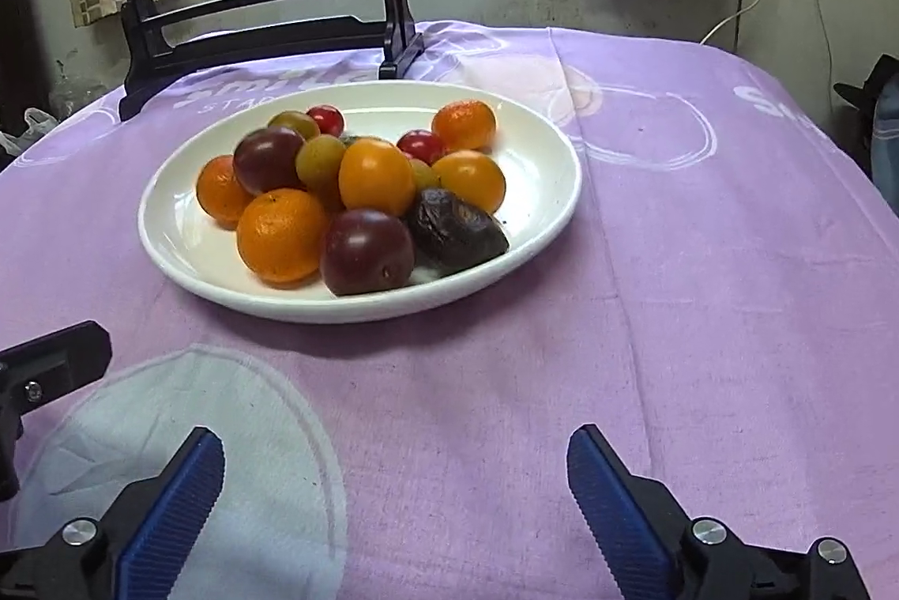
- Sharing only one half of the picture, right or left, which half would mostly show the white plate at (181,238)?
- Left.
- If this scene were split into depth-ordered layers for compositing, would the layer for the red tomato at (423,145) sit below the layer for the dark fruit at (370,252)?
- Yes.
